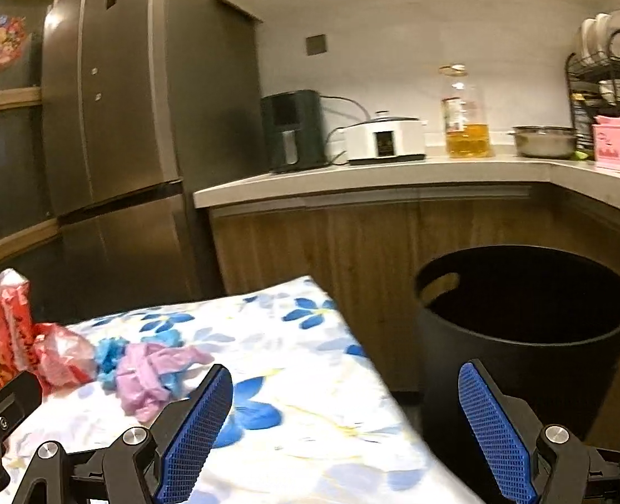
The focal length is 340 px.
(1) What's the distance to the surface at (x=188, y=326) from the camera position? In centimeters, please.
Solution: 46.0
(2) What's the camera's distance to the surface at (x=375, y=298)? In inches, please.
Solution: 35.8
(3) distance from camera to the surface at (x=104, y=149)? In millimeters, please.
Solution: 890
